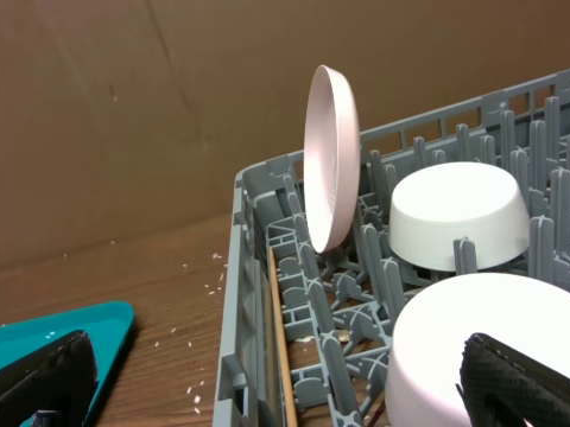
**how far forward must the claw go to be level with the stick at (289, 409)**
Approximately 10.4 centimeters.

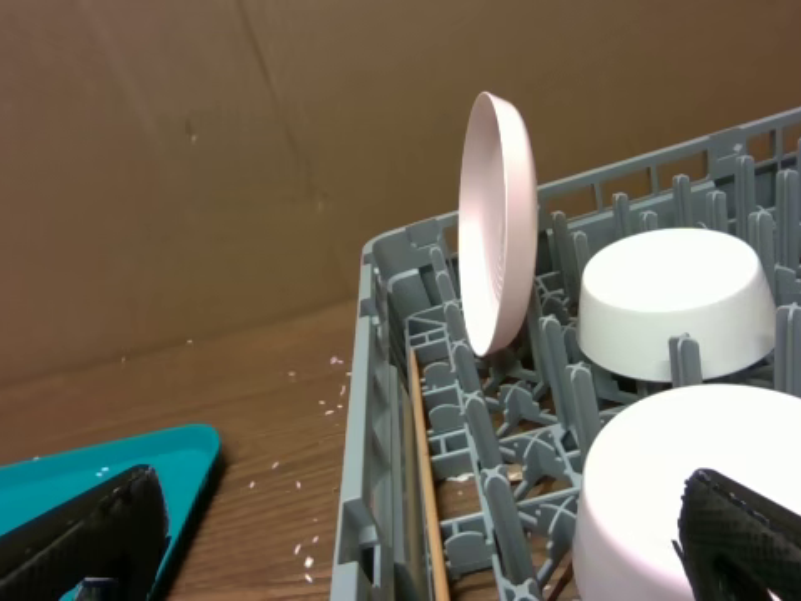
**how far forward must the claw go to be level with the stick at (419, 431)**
Approximately 22.0 centimeters.

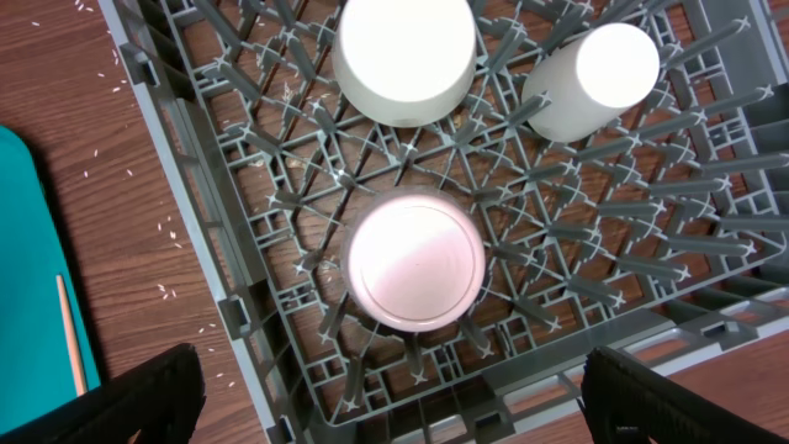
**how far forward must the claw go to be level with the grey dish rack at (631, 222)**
Approximately 26.5 centimeters.

